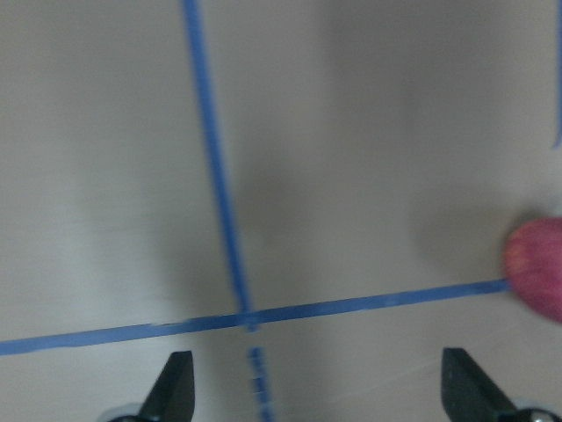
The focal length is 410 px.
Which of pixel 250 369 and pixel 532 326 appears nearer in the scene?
pixel 250 369

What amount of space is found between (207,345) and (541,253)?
0.772 feet

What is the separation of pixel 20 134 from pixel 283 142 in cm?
14.9

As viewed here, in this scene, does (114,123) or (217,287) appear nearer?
(114,123)

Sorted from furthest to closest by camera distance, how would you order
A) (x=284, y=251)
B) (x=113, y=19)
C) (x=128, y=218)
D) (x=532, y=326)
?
(x=532, y=326) → (x=284, y=251) → (x=128, y=218) → (x=113, y=19)

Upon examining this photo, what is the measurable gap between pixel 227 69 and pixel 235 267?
0.122 meters

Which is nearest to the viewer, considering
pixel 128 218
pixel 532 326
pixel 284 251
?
pixel 128 218

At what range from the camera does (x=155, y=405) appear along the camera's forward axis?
0.111m

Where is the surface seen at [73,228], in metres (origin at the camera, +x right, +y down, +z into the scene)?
(-0.129, 0.010, 0.246)

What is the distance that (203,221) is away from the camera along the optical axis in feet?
0.845

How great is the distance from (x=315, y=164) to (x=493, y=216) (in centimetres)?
13.4

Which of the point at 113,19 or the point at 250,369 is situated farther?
the point at 250,369

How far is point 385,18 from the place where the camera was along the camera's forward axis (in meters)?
0.247

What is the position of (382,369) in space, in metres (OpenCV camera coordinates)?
(0.069, 0.117, 0.302)

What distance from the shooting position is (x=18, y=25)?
218mm

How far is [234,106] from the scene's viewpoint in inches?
9.61

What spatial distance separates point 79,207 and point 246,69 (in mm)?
128

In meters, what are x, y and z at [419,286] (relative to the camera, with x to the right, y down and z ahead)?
(0.093, 0.053, 0.292)

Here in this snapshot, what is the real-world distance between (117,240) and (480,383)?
0.694 feet

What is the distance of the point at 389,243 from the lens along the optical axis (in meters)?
0.280

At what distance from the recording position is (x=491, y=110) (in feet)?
0.885

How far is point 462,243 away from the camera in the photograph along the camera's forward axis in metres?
0.289

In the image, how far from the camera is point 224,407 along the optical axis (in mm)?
289
